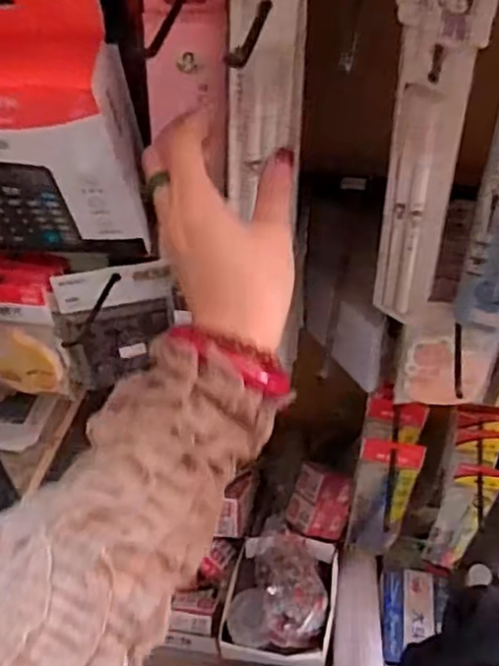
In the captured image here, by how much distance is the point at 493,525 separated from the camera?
2.733 feet

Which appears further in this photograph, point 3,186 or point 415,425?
point 415,425

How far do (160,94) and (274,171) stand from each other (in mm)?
88

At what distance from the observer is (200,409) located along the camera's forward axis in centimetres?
32.2

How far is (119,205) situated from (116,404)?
16.5 centimetres

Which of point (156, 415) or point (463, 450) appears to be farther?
point (463, 450)

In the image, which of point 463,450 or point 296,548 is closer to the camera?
point 463,450

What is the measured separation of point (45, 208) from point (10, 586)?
0.845 feet

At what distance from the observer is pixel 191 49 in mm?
394

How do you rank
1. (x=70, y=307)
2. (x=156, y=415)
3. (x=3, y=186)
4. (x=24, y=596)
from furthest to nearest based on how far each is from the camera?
(x=70, y=307), (x=3, y=186), (x=156, y=415), (x=24, y=596)

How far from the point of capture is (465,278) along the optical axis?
1.508 feet

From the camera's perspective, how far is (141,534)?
1.001ft

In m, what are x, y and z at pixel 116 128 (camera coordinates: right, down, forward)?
(-0.079, -0.123, 0.420)

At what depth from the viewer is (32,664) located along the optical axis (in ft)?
0.91

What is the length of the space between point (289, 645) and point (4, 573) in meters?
0.49

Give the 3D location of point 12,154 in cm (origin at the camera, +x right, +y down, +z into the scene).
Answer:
(-14.0, -10.6, 42.3)

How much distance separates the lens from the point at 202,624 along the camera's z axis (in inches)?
31.07

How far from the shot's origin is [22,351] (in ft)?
1.87

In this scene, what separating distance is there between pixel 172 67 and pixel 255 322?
16.6 centimetres

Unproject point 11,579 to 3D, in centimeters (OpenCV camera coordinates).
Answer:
(-10.2, 10.7, 29.6)

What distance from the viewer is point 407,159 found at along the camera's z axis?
37.0 centimetres

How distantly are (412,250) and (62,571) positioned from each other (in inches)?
10.39

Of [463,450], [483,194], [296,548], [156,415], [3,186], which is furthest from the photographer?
[296,548]
